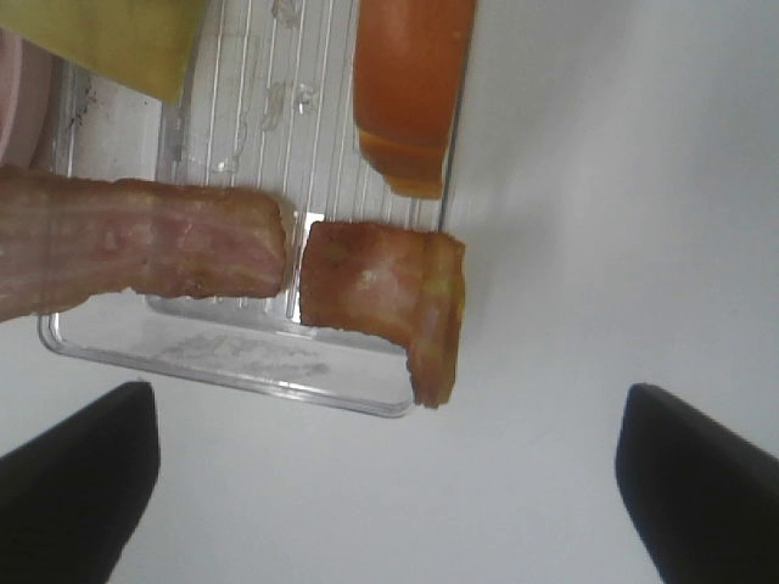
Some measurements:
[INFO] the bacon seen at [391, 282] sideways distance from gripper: 0.3 centimeters to the right.
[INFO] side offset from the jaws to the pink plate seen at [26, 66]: 13.1 centimeters to the left.
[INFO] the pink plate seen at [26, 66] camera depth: 22.6 centimeters.
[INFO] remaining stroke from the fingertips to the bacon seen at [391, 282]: 11.4 centimeters.
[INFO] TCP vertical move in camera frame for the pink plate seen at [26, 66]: Up.
